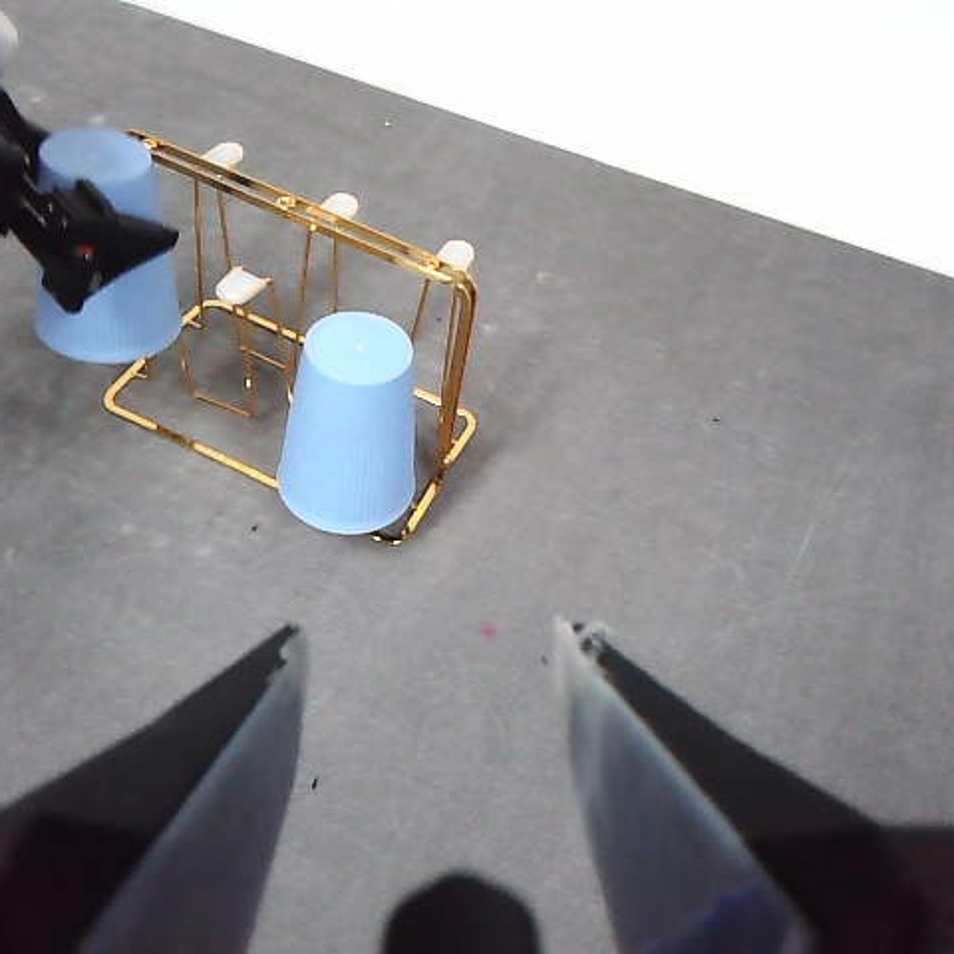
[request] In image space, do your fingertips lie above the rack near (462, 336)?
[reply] No.
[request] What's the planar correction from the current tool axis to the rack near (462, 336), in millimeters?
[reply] Right 8 mm, then down 36 mm.
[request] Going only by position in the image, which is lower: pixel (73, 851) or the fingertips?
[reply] Pixel (73, 851).
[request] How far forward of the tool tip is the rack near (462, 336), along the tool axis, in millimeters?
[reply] 374 mm.
